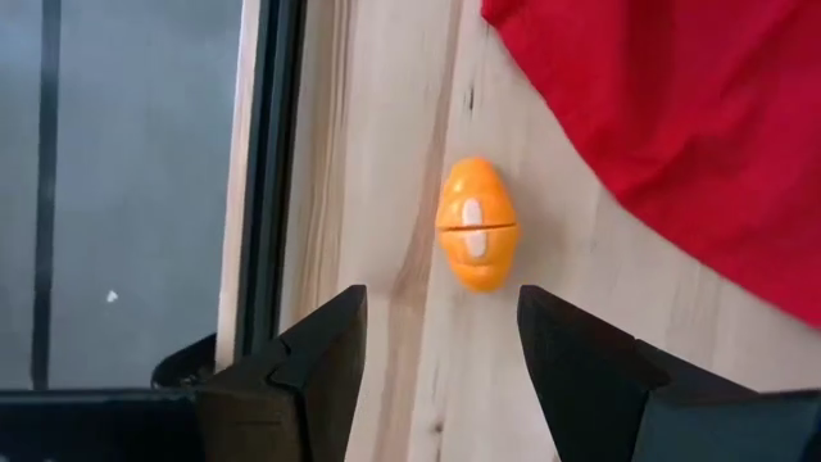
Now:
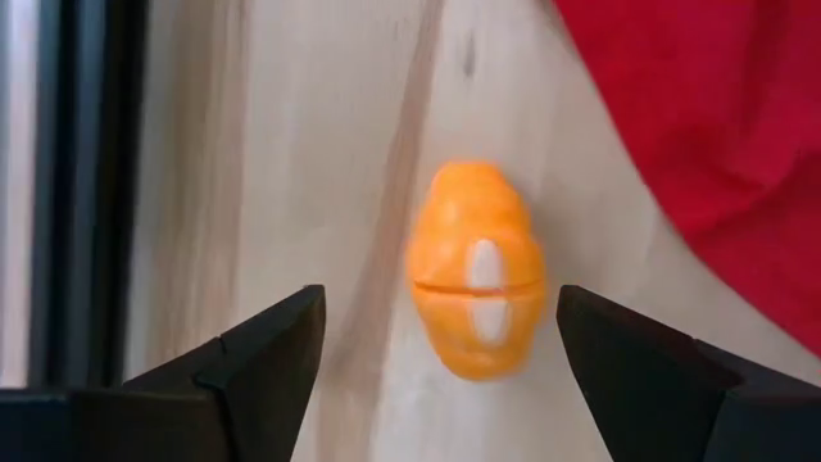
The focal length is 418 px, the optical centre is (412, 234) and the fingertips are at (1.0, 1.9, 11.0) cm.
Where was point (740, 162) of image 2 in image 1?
[645, 147]
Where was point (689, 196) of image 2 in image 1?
[617, 172]
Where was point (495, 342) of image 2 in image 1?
[482, 257]
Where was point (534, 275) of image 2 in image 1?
[504, 219]
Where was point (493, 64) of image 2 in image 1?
[485, 102]
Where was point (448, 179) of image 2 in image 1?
[458, 169]
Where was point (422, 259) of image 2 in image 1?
[441, 214]
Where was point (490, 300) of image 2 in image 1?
[476, 232]
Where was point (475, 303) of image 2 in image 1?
[467, 234]
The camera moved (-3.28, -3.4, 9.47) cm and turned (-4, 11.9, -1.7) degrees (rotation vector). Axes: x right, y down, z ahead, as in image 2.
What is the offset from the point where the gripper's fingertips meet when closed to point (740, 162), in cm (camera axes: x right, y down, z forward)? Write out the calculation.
Same point in image 1: (645, 147)
Lens distortion: small
Corrected for the turn = (645, 147) rotated by (4, -11.9, 1.7) degrees = (547, 130)
Shift in x = 547 - 740 = -193 px
Pixels from centre = 547 - 412 = 135 px
Depth = (focal length * move right - pixels from centre * move ahead) / shift = (418 * (-3.28) - 135 * 9.47) / (-193) = (-1371.04 - 1278.45) / (-193) = -2649.49 / (-193) = 13.7 cm
Right of the camera ≈ 10.9 cm
Down from the camera ≈ -2.4 cm
Offset = (right, down, depth) - fingertips = (10.9, -2.4, 13.7) - (1.0, 1.9, 11.0) = (9.9, -4.3, 2.7) cm
If I closed now, would that point be between the fingertips? no
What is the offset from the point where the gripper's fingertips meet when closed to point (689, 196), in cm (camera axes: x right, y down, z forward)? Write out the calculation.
Same point in image 1: (617, 172)
Lens distortion: small
Corrected for the turn = (617, 172) rotated by (4, -11.9, 1.7) degrees = (522, 152)
Shift in x = 522 - 689 = -167 px
Pixels from centre = 522 - 412 = 110 px
Depth = (focal length * move right - pixels from centre * move ahead) / shift = (418 * (-3.28) - 110 * 9.47) / (-167) = (-1371.04 - 1041.7) / (-167) = -2412.74 / (-167) = 14.4 cm
Right of the camera ≈ 9.7 cm
Down from the camera ≈ -1.3 cm
Offset = (right, down, depth) - fingertips = (9.7, -1.3, 14.4) - (1.0, 1.9, 11.0) = (8.7, -3.2, 3.4) cm
If I closed now, would that point be between the fingertips? no
